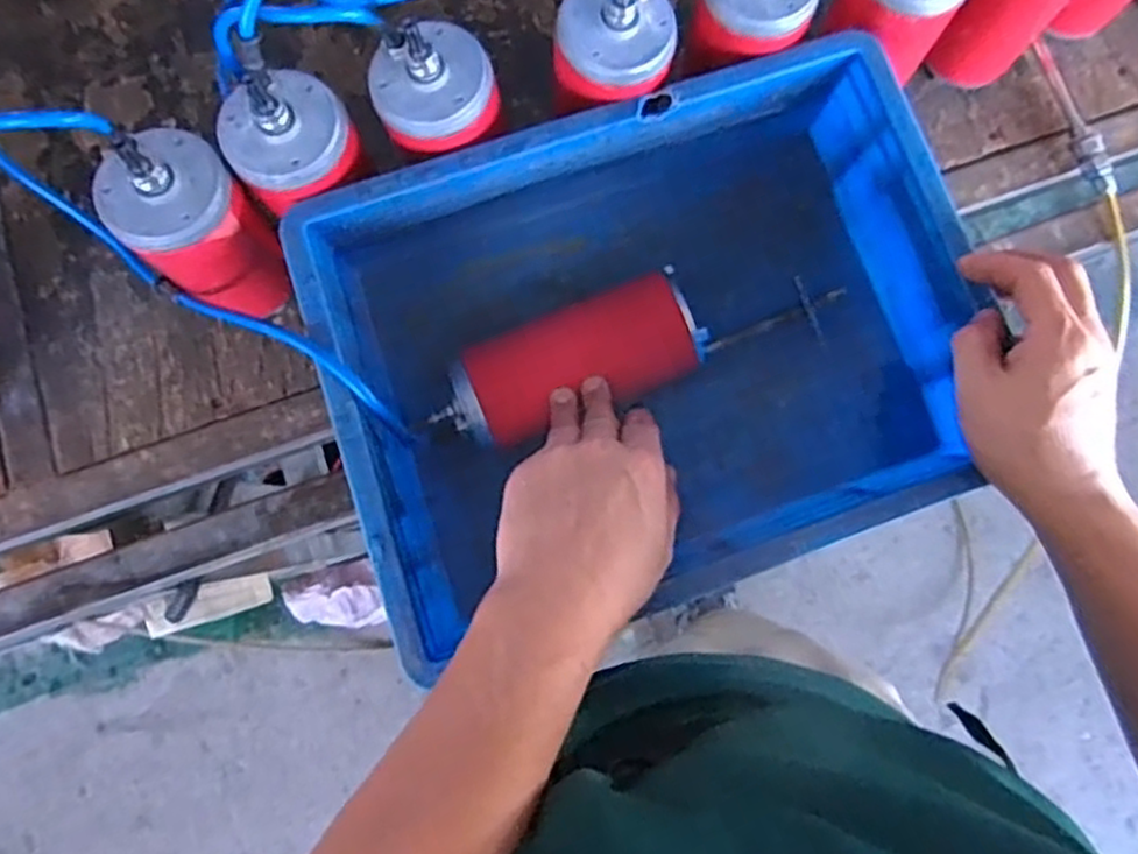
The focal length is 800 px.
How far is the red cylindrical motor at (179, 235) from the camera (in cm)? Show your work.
Edge pixels: (104, 152), (285, 309)
Physical span ≈ 15.5 cm
Apparent span = √((285 - 104)² + (309 - 152)²) = 240 px
Depth = focal length · physical span / apparent span = 800 · 15.5 / 240 = 51.7 cm
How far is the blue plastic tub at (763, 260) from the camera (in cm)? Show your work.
Edge pixels: (340, 446), (968, 246)
Physical span ≈ 44.9 cm
Apparent span = √((968 - 340)² + (446 - 246)²) = 659 px
Depth = focal length · physical span / apparent span = 800 · 44.9 / 659 = 54.5 cm
